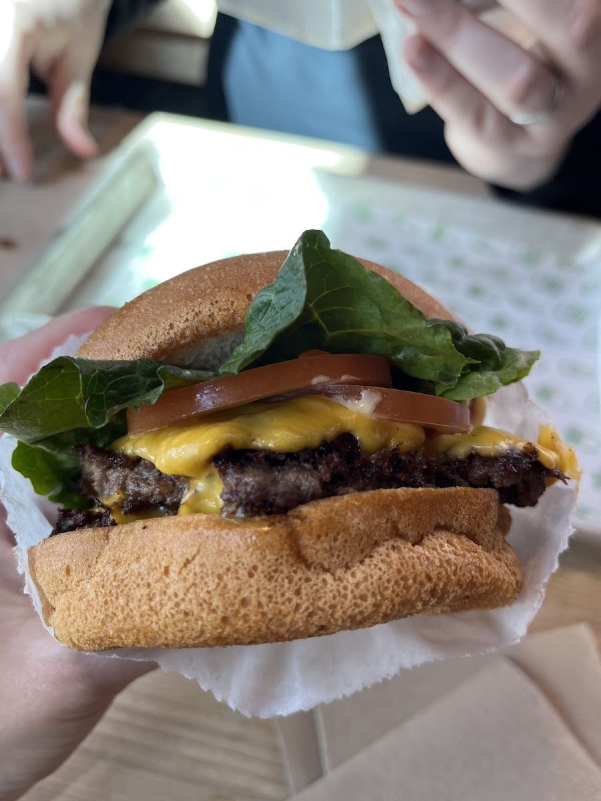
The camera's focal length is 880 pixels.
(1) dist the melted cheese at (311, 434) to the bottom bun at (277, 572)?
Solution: 1.2 inches.
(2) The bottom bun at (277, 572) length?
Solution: 3.8 inches.
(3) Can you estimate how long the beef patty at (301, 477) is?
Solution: 4.1 inches.
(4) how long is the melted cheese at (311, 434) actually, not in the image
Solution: 3.7 inches.
